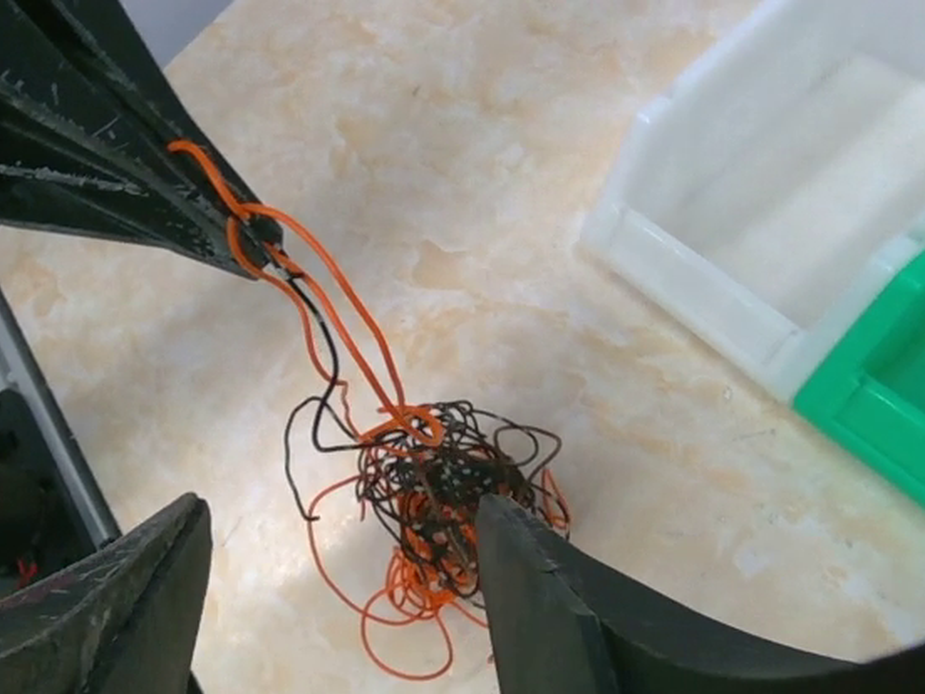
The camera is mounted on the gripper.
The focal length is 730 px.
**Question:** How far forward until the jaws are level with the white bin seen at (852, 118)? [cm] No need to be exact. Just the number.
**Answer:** 25

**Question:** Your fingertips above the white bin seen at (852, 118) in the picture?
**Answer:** no

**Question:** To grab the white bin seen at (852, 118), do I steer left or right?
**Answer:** right

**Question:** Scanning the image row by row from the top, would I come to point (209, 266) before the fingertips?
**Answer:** yes

